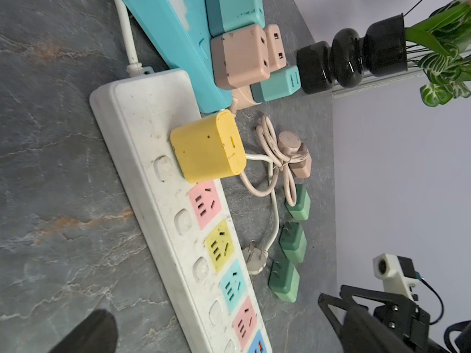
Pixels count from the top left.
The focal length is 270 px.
Question: If this photo were rotated 180 degrees, would the white power strip @ (140,113) end up right of centre?
Answer: Yes.

Question: Which side of the white power strip @ (140,113) is its far side from the gripper, right or left, as the camera sees it?
Answer: Left.

